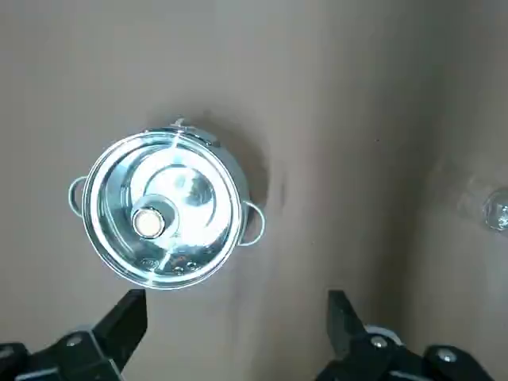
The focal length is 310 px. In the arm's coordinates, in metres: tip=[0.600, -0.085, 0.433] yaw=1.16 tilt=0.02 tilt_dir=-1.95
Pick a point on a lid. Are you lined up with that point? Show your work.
Lid: pixel (163, 206)
Spot straight below the gripper: (259, 192)
Gap right in the picture ≈ -0.131 m
Gap up in the picture ≈ 0.000 m
Picture right, in the arm's axes = (cos(yaw), sin(yaw)) = (cos(1.16), sin(1.16)) = (0.399, 0.917)
Picture up, in the arm's axes = (-sin(yaw), cos(yaw)) = (-0.917, 0.399)
Move = gap right × picture right + gap up × picture up = -0.131 × (0.399, 0.917) + 0.000 × (-0.917, 0.399) = (-0.052, -0.120) m
Target = tip + move = (0.600, -0.085) + (-0.052, -0.120) = (0.548, -0.205) m
Distance to move = √((-0.052)² + (-0.120)²) = 0.131 m
Lined up (within 0.02 m)? 0.131 ≥ 0.02, so no
